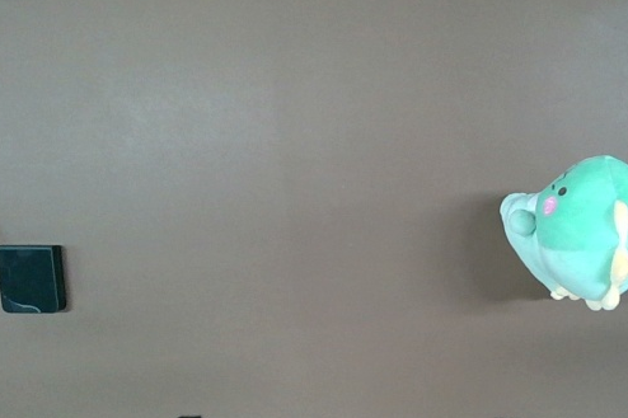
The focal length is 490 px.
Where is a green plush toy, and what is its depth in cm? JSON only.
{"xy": [587, 234], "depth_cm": 40.4}
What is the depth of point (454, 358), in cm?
60.7
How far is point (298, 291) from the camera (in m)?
0.602
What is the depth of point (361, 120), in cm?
56.8
